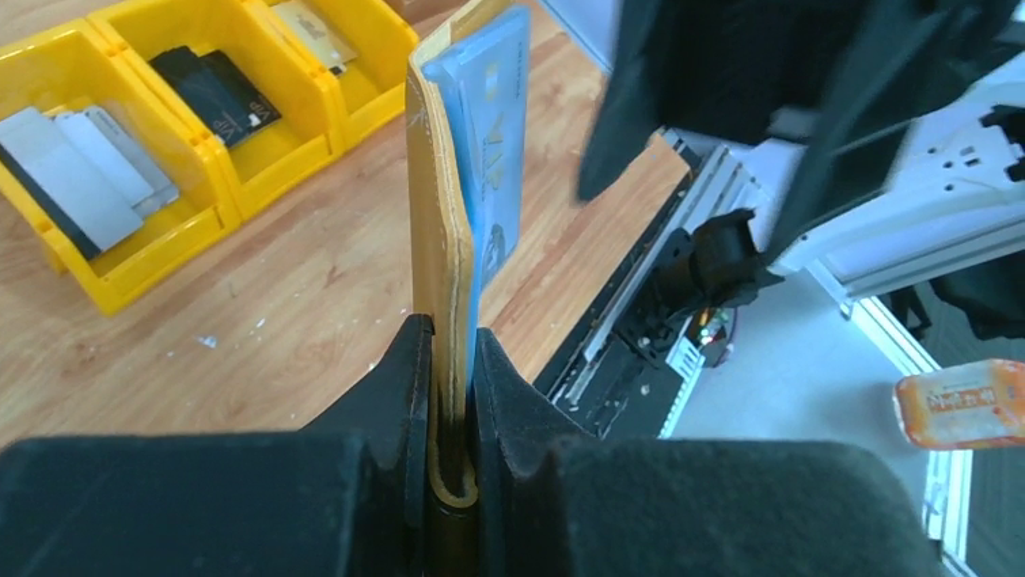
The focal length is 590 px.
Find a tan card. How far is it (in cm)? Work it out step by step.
Pixel: (315, 27)
Edge pixels: (285, 2), (345, 64)
Span in the image = sqrt((345 - 285)^2 + (64 - 2)^2) = 86 px
Actual span ≈ 8.8 cm
Distance = focal length * actual span / span in the image = 590 * 8.8 / 86 = 60.4 cm
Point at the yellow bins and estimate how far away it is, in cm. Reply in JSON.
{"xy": [132, 273], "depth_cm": 40.7}
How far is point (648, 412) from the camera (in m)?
0.62
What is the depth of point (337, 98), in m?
0.51
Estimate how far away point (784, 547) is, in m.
0.03
